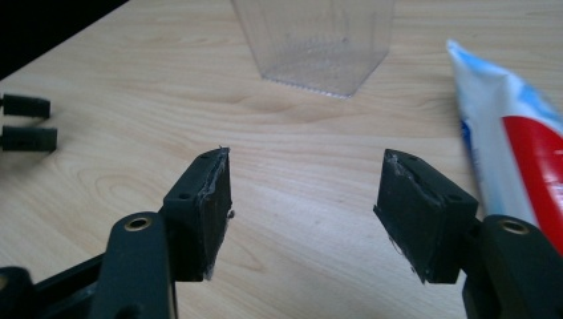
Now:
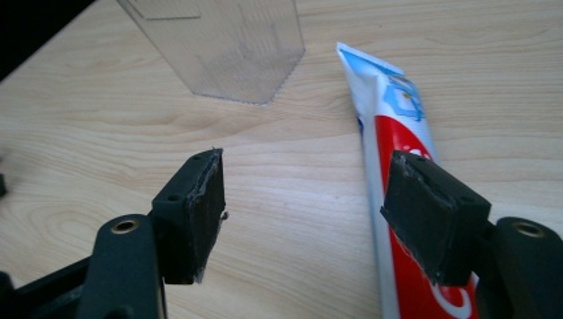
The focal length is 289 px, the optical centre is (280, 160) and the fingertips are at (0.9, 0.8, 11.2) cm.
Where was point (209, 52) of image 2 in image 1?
[293, 36]
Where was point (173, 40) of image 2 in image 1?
[258, 17]
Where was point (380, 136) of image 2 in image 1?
[514, 138]
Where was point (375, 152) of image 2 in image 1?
[505, 154]
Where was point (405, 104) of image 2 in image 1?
[547, 107]
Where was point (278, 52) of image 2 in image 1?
[370, 45]
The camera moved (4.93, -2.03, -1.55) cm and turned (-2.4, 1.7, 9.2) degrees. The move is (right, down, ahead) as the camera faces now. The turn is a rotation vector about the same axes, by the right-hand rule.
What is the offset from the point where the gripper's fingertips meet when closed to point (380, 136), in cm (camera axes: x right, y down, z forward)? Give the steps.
Same point in image 1: (514, 138)
Lens distortion: small
With the camera's turn undone = (514, 138) rotated by (2.4, -1.7, -9.2) degrees = (494, 91)
Shift in x = 494 - 380 = 114 px
Pixels from centre = 494 - 280 = 214 px
Depth = (focal length * move right - pixels from centre * move ahead) / shift = (289 * 4.93 - 214 * (-1.55)) / 114 = (1424.77 - (-331.7)) / 114 = 1756.47 / 114 = 15.4 cm
Right of the camera = (x - centre x) * depth / focal length = (380 - 280) * 15.4 / 289 = 5.3 cm
Down from the camera = (y - centre y) * depth / focal length = (136 - 160) * 15.4 / 289 = -1.3 cm
Offset = (right, down, depth) - fingertips = (5.3, -1.3, 15.4) - (0.9, 0.8, 11.2) = (4.4, -2.1, 4.2) cm
Is that point where the fingertips would close? no
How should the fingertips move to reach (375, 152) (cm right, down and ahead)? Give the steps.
Same point in image 1: (505, 154)
Lens distortion: small
With the camera's turn undone = (505, 154) rotated by (2.4, -1.7, -9.2) degrees = (488, 108)
Shift in x = 488 - 375 = 113 px
Pixels from centre = 488 - 280 = 208 px
Depth = (focal length * move right - pixels from centre * move ahead) / shift = (289 * 4.93 - 208 * (-1.55)) / 113 = (1424.77 - (-322.4)) / 113 = 1747.17 / 113 = 15.5 cm
Right of the camera = (x - centre x) * depth / focal length = (375 - 280) * 15.5 / 289 = 5.1 cm
Down from the camera = (y - centre y) * depth / focal length = (152 - 160) * 15.5 / 289 = -0.4 cm
Offset = (right, down, depth) - fingertips = (5.1, -0.4, 15.5) - (0.9, 0.8, 11.2) = (4.2, -1.2, 4.3) cm
Is that point where the fingertips would close? no
